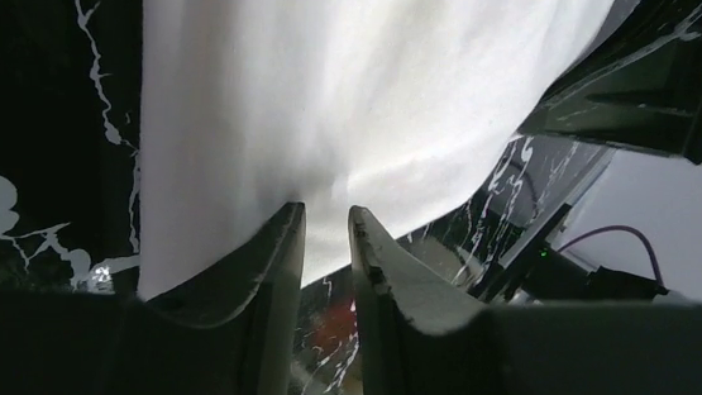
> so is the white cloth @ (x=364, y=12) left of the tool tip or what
nope
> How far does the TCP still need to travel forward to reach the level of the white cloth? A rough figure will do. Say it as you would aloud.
three centimetres
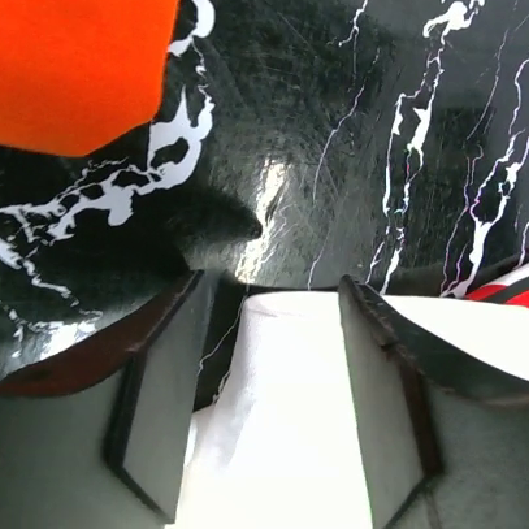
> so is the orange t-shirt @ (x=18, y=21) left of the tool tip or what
yep
